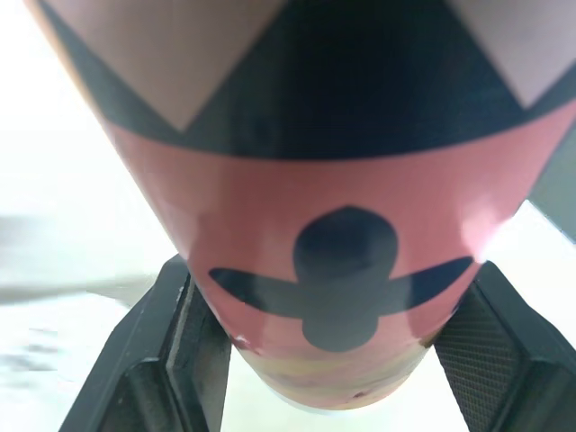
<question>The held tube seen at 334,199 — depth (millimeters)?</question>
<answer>~41 mm.</answer>
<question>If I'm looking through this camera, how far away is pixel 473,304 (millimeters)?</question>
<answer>~66 mm.</answer>
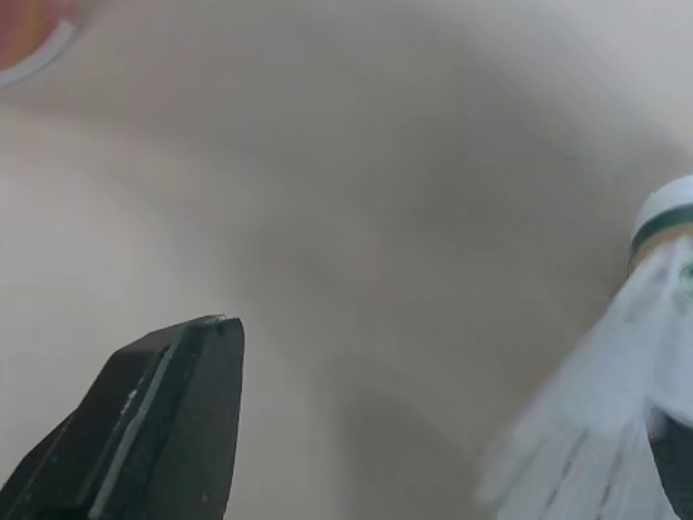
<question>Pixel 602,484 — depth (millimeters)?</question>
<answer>~111 mm.</answer>
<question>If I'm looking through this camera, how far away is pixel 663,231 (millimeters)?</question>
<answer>~120 mm.</answer>
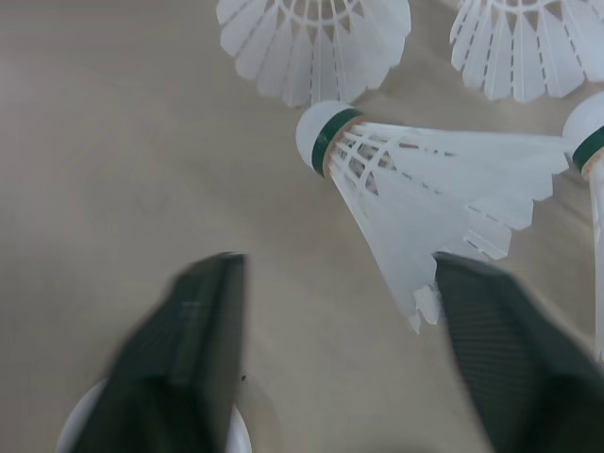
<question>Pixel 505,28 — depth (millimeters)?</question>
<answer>~147 mm.</answer>
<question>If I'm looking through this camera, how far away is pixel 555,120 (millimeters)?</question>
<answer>~151 mm.</answer>
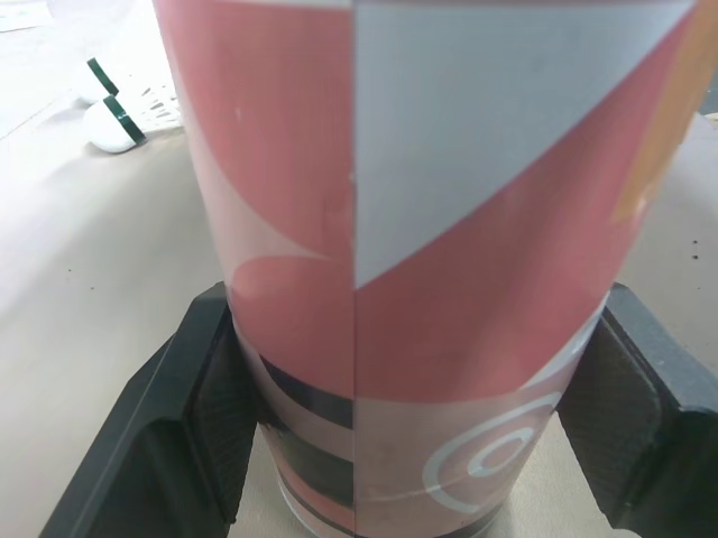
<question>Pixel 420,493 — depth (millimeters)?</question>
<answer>~65 mm.</answer>
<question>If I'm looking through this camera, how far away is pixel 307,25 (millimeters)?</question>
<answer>~41 mm.</answer>
